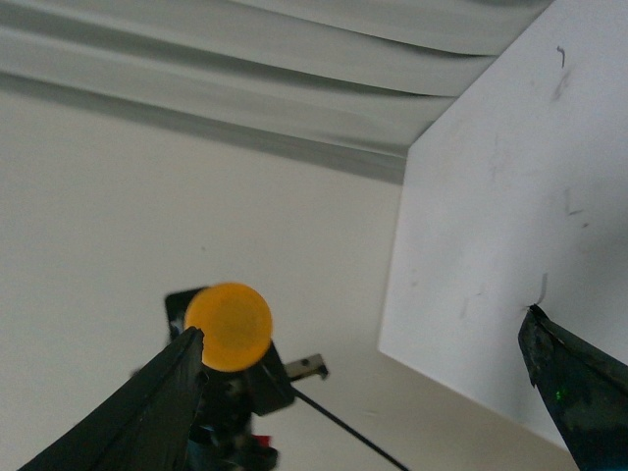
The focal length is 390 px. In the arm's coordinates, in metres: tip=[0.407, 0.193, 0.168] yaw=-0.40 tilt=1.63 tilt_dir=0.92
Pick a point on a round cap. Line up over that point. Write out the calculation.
Round cap: at (229, 327)
Going straight down, the gripper lands: right of the picture
Gap right in the picture: about -0.049 m
Gap up in the picture: about 0.076 m
Picture right, in the arm's axes = (cos(yaw), sin(yaw)) = (cos(-0.40), sin(-0.40)) = (0.921, -0.389)
Picture up, in the arm's axes = (-sin(yaw), cos(yaw)) = (0.389, 0.921)
Move = gap right * picture right + gap up * picture up = -0.049 * (0.921, -0.389) + 0.076 * (0.389, 0.921) = (-0.016, 0.089) m
New position = tip + move = (0.407, 0.193) + (-0.016, 0.089) = (0.391, 0.282) m
Length of the move = sqrt((-0.016)^2 + 0.089^2) = 0.090 m
Lined up to begin with (within 0.02 m)? 0.090 >= 0.02, so no
